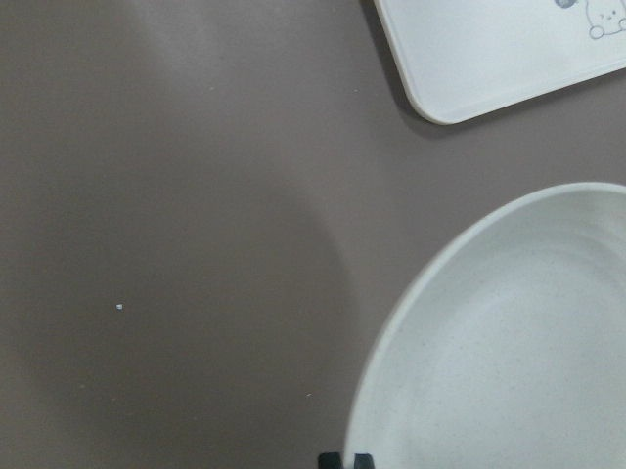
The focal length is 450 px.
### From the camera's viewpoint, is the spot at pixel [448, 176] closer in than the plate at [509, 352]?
no

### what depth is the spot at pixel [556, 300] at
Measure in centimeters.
20.1

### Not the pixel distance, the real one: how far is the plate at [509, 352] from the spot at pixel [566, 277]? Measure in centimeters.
4.3

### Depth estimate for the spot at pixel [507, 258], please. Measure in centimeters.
19.3

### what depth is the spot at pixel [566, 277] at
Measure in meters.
0.201

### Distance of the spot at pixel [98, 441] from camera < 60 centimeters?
yes

